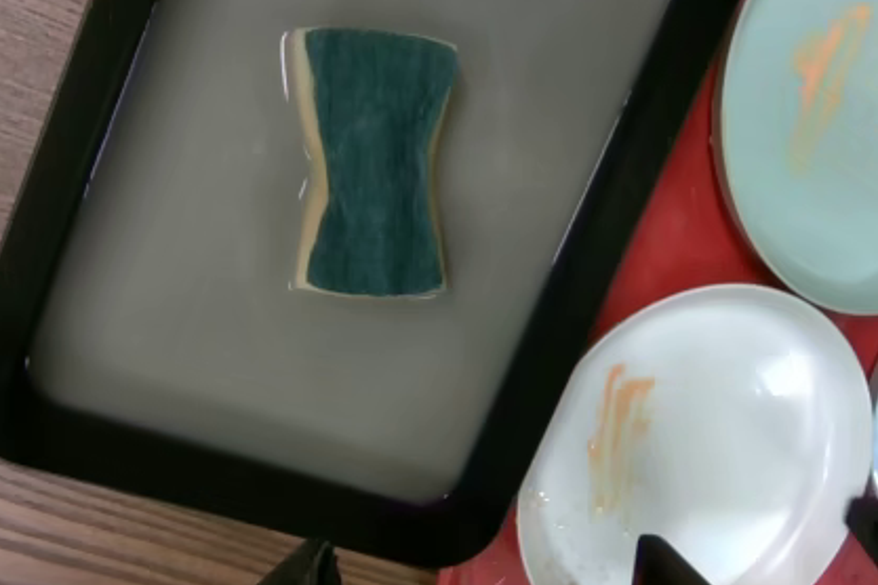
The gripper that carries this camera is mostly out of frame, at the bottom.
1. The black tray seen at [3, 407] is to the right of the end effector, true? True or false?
false
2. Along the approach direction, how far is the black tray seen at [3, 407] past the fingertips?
roughly 11.8 centimetres
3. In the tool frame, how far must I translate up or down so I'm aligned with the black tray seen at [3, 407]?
4.8 centimetres down
